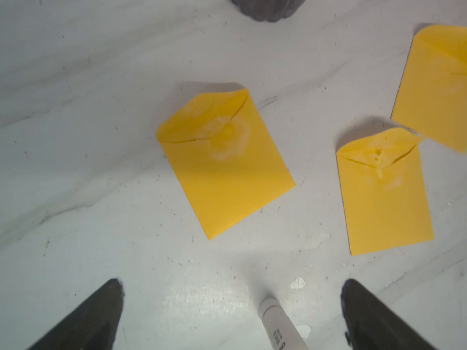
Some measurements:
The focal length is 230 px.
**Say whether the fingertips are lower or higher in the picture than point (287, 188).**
The fingertips are lower in the picture.

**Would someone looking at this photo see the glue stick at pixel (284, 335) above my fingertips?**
No.

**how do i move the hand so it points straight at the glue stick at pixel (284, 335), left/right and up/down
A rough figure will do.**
Aiming the tool tip at the glue stick at pixel (284, 335) without moving forward requires 2 in right and 4 in down.

